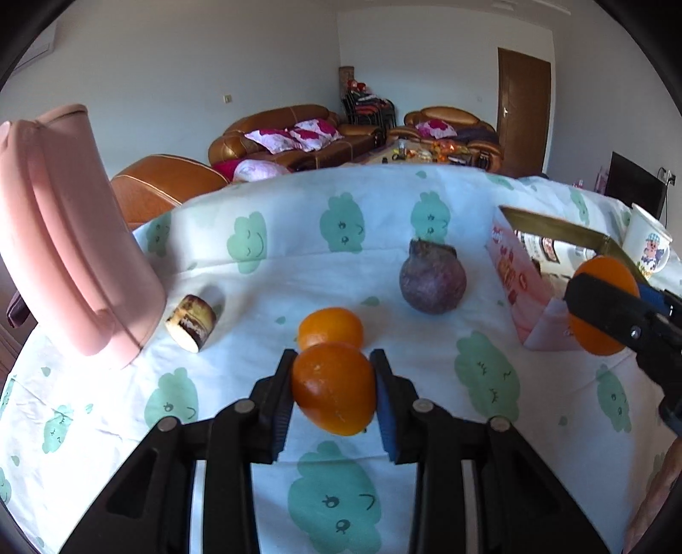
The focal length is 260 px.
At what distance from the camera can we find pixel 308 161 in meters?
1.980

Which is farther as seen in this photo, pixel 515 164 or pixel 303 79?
pixel 515 164

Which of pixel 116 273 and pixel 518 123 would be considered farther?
pixel 518 123

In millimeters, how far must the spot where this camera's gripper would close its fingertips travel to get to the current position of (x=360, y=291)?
90

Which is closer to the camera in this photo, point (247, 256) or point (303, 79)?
point (247, 256)

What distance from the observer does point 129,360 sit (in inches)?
6.45

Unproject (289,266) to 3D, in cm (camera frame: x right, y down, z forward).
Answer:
(-4.1, -2.3, 24.0)

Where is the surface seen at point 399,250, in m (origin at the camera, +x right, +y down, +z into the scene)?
(0.065, -0.041, 0.249)

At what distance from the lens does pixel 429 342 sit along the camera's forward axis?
0.547ft

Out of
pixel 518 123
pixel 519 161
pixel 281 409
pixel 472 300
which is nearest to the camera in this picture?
pixel 281 409

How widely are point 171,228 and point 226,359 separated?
0.583 feet

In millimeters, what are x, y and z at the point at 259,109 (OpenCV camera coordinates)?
(-843, -2072, 2355)

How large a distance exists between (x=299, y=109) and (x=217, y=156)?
1.315 meters

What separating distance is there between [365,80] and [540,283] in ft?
15.448

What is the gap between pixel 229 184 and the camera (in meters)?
0.961

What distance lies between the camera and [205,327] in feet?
0.563

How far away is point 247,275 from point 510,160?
4.630 m

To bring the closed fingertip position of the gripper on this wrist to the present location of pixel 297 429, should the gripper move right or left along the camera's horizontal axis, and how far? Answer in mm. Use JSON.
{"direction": "left", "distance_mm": 20}

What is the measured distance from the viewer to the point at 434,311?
0.172 metres

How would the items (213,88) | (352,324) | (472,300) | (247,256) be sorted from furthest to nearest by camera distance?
(213,88)
(247,256)
(472,300)
(352,324)

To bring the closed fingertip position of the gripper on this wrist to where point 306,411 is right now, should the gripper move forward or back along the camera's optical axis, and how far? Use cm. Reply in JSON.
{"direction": "back", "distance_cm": 3.6}

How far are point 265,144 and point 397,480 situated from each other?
7.912 ft

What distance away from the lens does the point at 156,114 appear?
141.3cm

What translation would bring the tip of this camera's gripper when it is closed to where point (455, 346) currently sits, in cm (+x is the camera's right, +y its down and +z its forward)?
(8.3, 0.3, 3.2)

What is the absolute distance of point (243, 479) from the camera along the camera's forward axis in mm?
50

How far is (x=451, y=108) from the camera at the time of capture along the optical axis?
2.864 m

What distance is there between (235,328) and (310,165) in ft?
6.974
